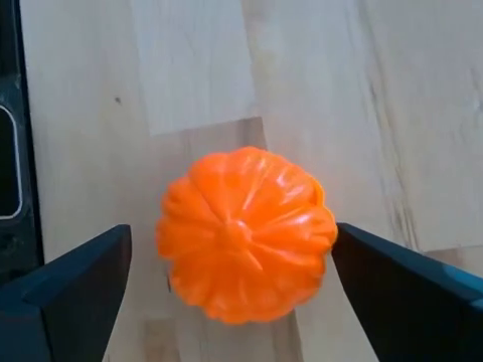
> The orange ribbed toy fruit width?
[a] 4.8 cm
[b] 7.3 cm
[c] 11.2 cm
a
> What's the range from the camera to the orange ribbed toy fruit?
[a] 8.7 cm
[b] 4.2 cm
a
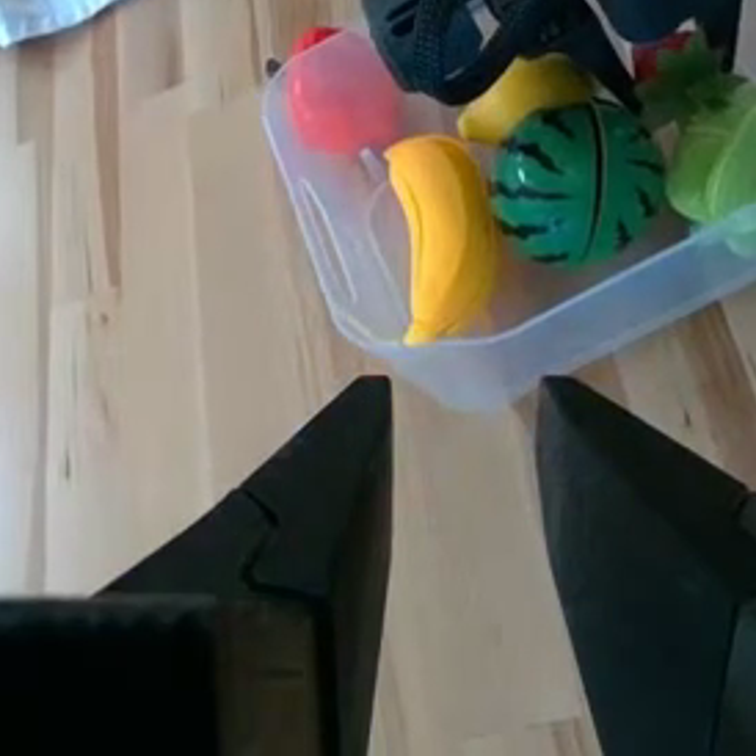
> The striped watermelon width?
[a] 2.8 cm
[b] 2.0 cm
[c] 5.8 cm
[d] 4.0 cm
c
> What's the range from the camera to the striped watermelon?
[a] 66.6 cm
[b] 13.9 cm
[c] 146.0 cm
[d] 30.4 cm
d
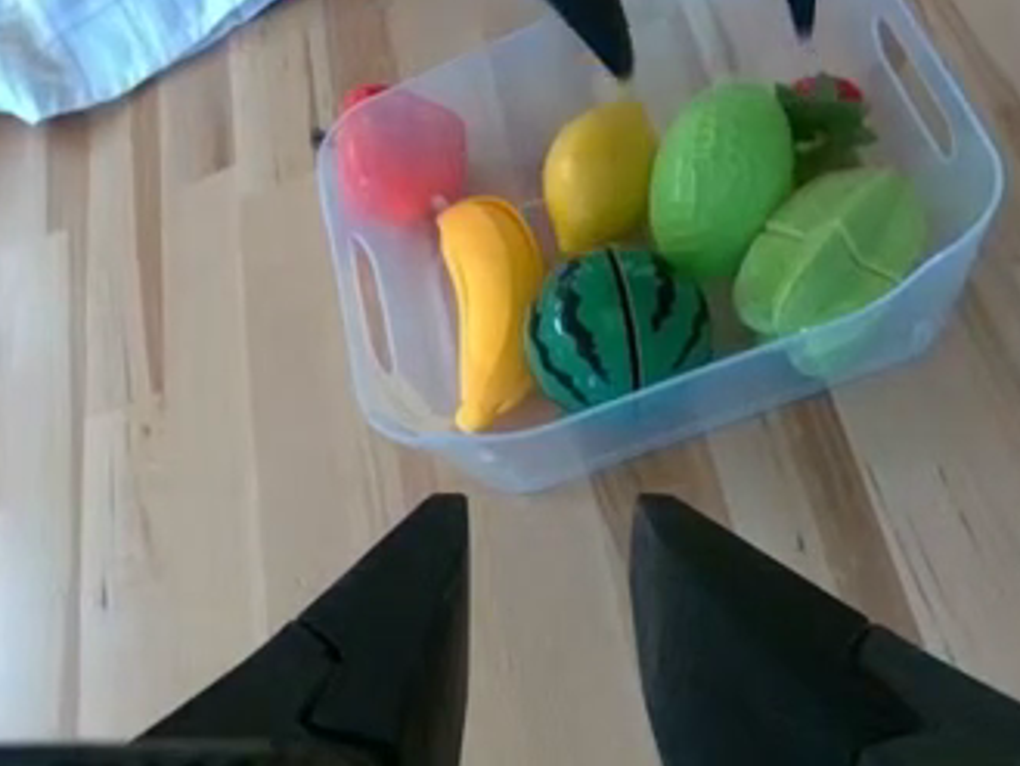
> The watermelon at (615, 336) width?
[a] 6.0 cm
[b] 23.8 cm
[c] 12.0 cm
a
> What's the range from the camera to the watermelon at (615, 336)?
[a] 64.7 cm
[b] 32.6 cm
b
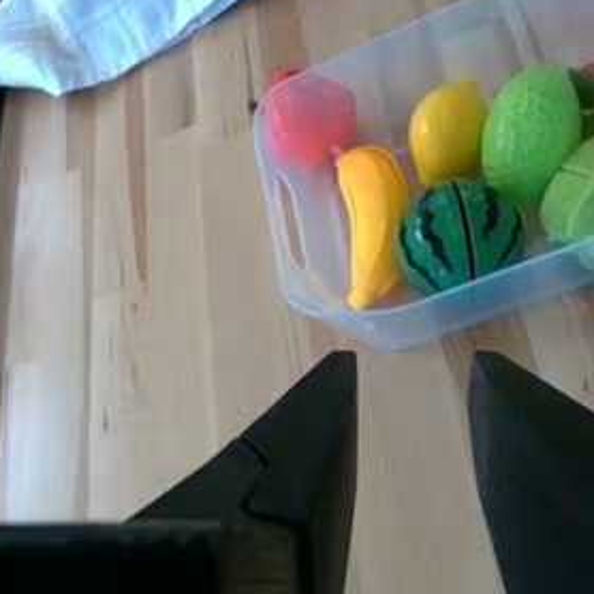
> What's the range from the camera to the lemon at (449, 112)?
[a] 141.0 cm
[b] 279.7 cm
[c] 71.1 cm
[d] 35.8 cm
d
